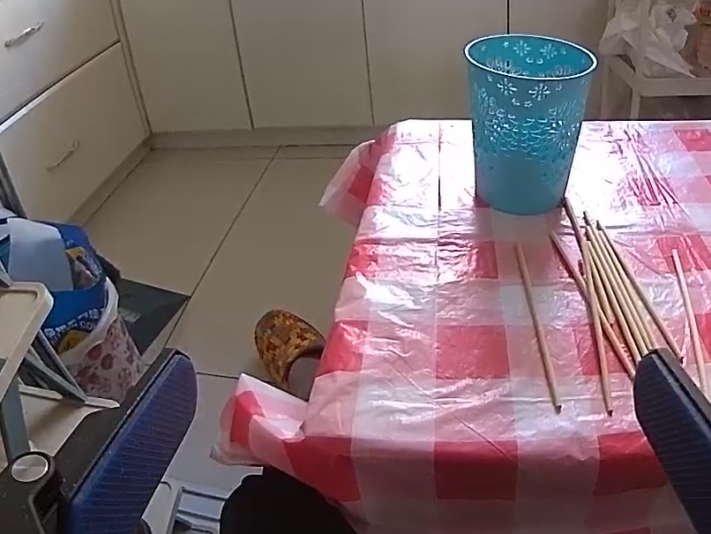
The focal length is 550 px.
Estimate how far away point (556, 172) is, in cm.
53.3
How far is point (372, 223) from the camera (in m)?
0.551
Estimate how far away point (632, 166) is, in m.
0.626
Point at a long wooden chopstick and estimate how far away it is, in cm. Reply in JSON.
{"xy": [515, 243], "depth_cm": 51.8}
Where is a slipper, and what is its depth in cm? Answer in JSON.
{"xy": [285, 338], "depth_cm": 85.3}
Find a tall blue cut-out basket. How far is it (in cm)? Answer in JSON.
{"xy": [530, 83], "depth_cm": 46.4}
